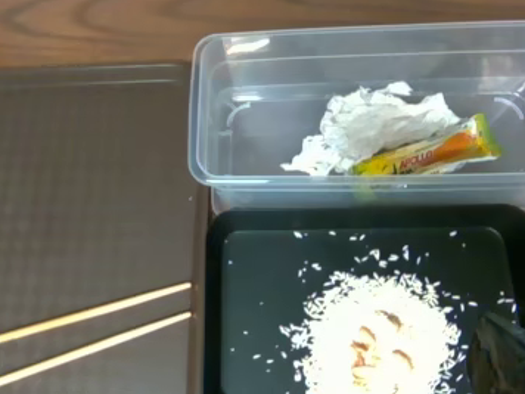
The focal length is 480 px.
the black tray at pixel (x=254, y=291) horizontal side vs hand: right
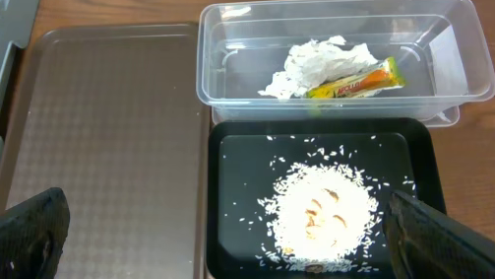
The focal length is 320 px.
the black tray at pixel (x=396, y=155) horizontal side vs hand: right
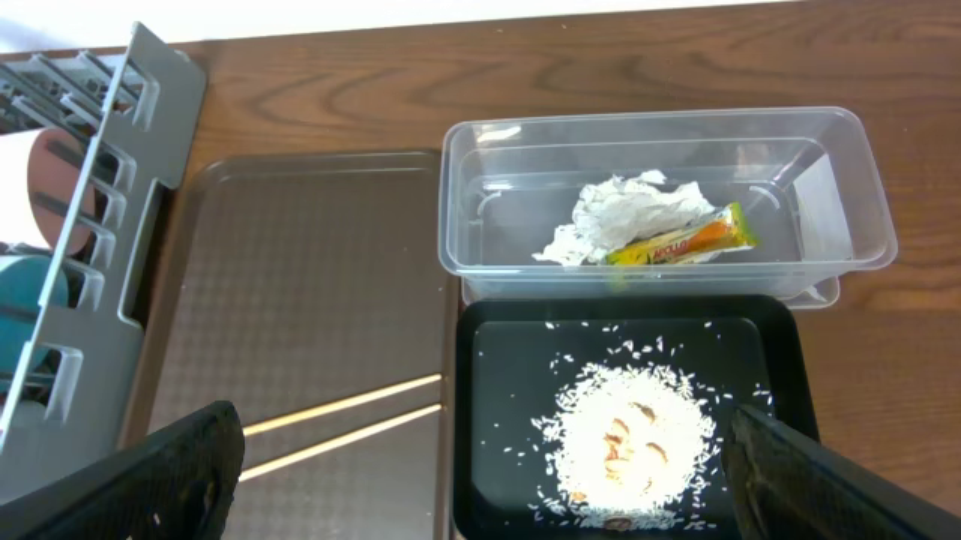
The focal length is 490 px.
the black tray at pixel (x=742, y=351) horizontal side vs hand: right
